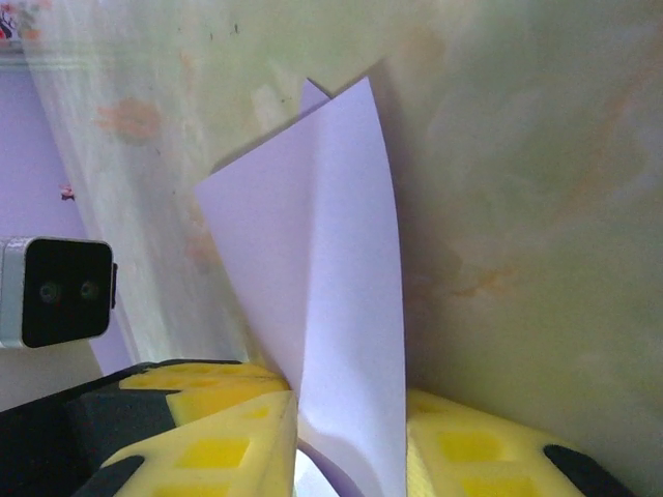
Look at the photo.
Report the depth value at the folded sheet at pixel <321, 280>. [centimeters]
Around 10.4 centimeters.

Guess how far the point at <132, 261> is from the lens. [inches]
Around 13.6 inches.

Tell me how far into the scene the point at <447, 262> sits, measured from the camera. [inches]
Around 3.0 inches.

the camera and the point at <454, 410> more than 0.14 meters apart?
No.

